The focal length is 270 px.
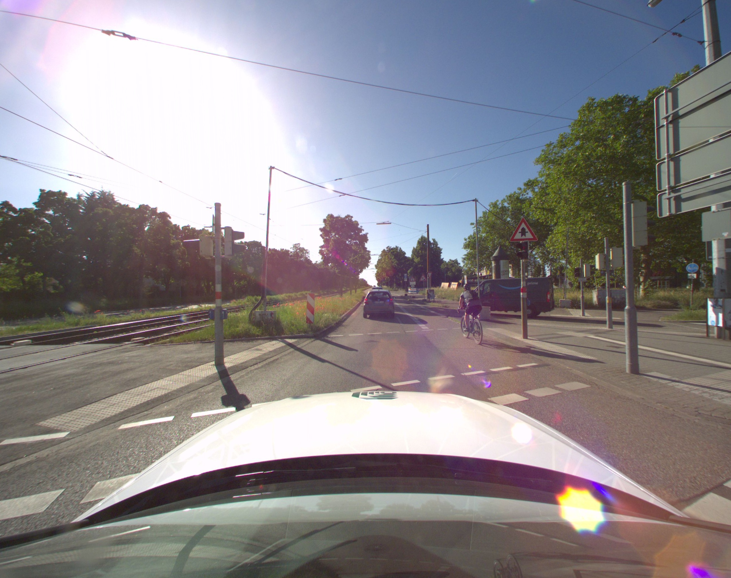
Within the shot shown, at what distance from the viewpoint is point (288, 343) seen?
7.93m

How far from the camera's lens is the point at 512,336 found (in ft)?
29.2

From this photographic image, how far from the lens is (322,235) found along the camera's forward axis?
96.2 ft

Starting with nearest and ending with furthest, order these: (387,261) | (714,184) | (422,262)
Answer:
(714,184) → (422,262) → (387,261)

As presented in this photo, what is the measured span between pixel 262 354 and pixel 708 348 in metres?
11.4

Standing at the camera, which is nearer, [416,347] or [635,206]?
[635,206]

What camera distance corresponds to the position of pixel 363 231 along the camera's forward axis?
27.2m

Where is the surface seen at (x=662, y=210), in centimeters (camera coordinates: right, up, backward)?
(740, 193, -694)

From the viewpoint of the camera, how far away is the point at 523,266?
43324mm

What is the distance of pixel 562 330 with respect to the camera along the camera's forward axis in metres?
10.3

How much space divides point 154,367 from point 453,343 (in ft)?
23.3

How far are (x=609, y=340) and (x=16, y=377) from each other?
538 inches

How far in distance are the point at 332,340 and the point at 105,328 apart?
34.2 ft

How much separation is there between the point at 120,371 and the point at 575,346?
10374 millimetres

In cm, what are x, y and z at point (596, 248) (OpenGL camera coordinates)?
(1962, 333, -2376)

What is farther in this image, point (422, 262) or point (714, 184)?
point (422, 262)

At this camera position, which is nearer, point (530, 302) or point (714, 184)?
point (714, 184)

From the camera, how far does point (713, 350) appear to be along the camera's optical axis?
689 centimetres

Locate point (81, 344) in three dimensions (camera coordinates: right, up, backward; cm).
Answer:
(-822, -159, -779)

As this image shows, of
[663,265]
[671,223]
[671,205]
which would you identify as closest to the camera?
[671,205]

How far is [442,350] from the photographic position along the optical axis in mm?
6914

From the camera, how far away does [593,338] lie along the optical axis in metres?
8.54

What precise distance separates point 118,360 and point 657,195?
525 inches
